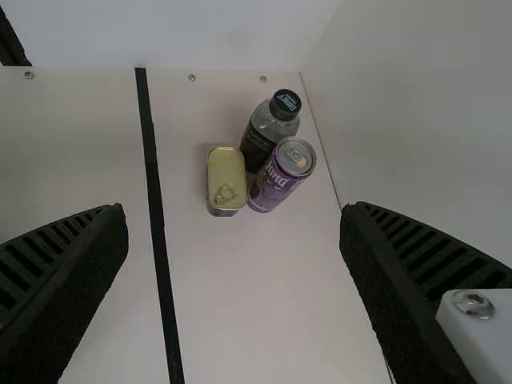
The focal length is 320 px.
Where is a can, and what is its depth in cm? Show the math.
Location: (290, 164)
Endpoints: (264, 165), (296, 187)
Apparent span = √((296 - 264)² + (187 - 165)²) = 39 px
True span ≈ 5.0 cm
Depth = focal length × true span / apparent span = 320 × 5.0 / 39 = 41.0 cm
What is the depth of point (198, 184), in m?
0.504
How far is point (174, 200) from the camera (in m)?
0.484
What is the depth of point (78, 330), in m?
0.081
